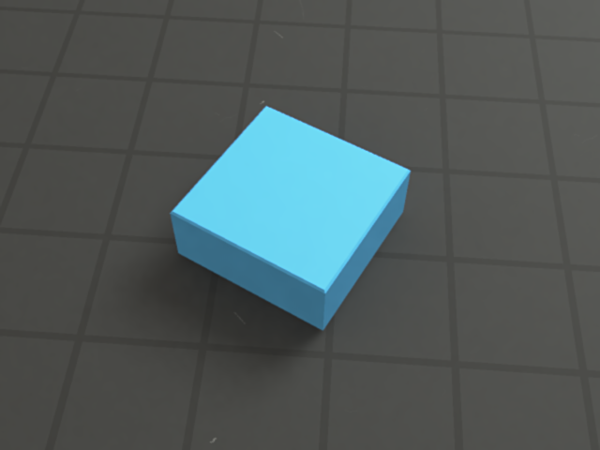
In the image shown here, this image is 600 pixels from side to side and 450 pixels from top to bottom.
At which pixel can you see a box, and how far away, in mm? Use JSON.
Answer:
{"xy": [291, 215], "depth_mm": 283}

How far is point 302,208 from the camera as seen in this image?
0.284 m

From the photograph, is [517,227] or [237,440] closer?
[237,440]

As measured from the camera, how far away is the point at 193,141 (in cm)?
34.0

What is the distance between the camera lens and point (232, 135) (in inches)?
13.47

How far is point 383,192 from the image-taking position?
289 mm

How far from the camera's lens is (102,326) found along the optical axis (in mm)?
286

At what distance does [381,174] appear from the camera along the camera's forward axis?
0.294m

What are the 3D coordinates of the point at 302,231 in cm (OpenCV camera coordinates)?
(0.1, 0.2, 27.8)

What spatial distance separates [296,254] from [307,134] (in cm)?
5.7

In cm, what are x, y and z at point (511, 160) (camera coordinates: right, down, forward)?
(9.0, -2.7, 33.4)

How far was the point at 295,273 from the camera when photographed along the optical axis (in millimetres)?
268

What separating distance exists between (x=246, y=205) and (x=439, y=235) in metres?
0.080

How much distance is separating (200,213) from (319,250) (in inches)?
1.79

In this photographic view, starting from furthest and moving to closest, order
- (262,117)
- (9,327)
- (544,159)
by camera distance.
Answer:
1. (544,159)
2. (262,117)
3. (9,327)

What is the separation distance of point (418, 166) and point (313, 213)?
0.070 m

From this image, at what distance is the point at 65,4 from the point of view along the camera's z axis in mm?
395

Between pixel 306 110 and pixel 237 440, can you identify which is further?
pixel 306 110
